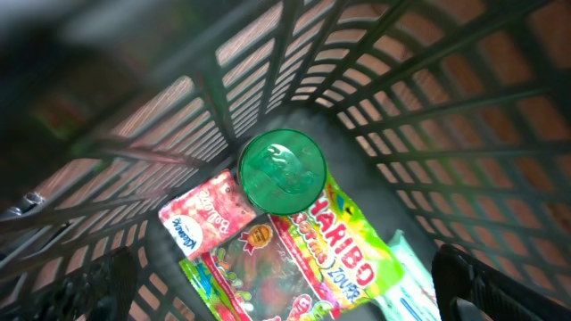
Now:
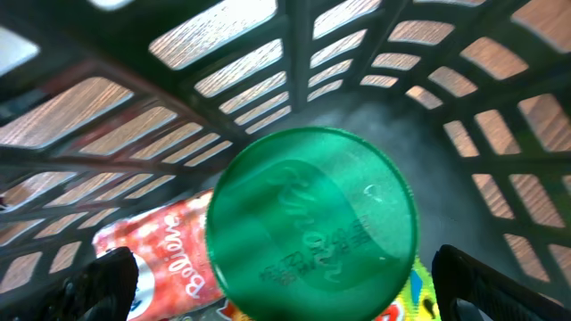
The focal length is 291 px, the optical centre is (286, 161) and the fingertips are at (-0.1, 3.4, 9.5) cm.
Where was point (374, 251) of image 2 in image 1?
[310, 174]
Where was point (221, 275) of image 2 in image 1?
[252, 198]
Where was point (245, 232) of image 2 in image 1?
[257, 177]
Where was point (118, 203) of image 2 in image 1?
[167, 191]
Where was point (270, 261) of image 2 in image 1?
[270, 187]
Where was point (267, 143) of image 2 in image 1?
[259, 138]
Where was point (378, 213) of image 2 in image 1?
[309, 159]
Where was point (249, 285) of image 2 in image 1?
[264, 199]
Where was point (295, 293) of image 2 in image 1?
[282, 198]
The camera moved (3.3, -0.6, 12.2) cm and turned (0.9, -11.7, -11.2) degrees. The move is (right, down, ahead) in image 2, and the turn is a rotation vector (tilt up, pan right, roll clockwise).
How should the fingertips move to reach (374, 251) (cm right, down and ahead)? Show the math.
Same point in image 1: (310, 174)
Lens distortion: small
Without the rotation = (310, 174) rotated by (-0.9, 11.7, 11.2) degrees = (368, 190)
Parallax in y = 190 - 251 = -61 px
Pixels from centre = 190 - 161 = 29 px
Depth = (focal length × move down - pixels from centre × move ahead) / parallax = (291 × (-0.6) - 29 × 12.2) / (-61) = (-174.6 - 353.8) / (-61) = -528.4 / (-61) = 8.7 cm
Right of the camera = (x - centre x) × depth / focal length = (374 - 286) × 8.7 / 291 = 2.6 cm
Down from the camera = (y - centre y) × depth / focal length = (251 - 161) × 8.7 / 291 = 2.7 cm
From the fingertips = (right, down, depth) - fingertips = (2.6, 2.7, 8.7) - (-0.1, 3.4, 9.5) = (2.7, -0.7, -0.8) cm
Would the fingertips close on that exact spot? maybe
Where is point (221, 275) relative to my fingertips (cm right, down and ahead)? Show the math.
Same point in image 1: (252, 198)
Lens distortion: small
Without the rotation = (252, 198) rotated by (-0.9, 11.7, 11.2) degrees = (304, 201)
Parallax in x = 304 - 221 = 83 px
Pixels from centre = 304 - 286 = 18 px
Depth = (focal length × move right - pixels from centre × move ahead) / parallax = (291 × 3.3 - 18 × 12.2) / 83 = (960.3 - 219.6) / 83 = 740.7 / 83 = 8.9 cm
Right of the camera = (x - centre x) × depth / focal length = (221 - 286) × 8.9 / 291 = -2.0 cm
Down from the camera = (y - centre y) × depth / focal length = (275 - 161) × 8.9 / 291 = 3.5 cm
From the fingertips = (right, down, depth) - fingertips = (-2.0, 3.5, 8.9) - (-0.1, 3.4, 9.5) = (-1.9, 0.1, -0.6) cm
Would the fingertips close on that exact spot? yes
